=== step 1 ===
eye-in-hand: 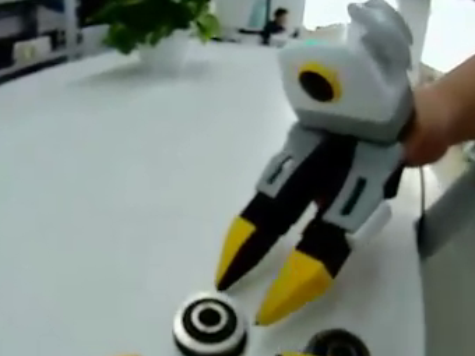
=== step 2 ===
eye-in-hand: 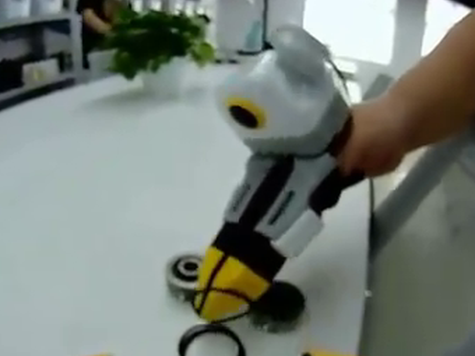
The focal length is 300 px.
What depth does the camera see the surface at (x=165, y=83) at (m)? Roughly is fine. 0.85 m
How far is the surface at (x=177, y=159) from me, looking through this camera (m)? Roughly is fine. 0.46 m
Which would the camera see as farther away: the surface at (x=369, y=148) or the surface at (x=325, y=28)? The surface at (x=325, y=28)
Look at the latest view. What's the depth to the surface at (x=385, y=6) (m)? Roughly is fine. 3.90 m
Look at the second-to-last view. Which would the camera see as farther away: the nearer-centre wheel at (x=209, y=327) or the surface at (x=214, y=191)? The surface at (x=214, y=191)
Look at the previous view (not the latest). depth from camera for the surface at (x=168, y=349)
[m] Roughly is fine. 0.15 m
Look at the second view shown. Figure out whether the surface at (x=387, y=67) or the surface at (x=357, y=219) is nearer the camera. The surface at (x=357, y=219)
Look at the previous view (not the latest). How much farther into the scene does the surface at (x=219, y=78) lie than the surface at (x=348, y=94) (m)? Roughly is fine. 0.61 m
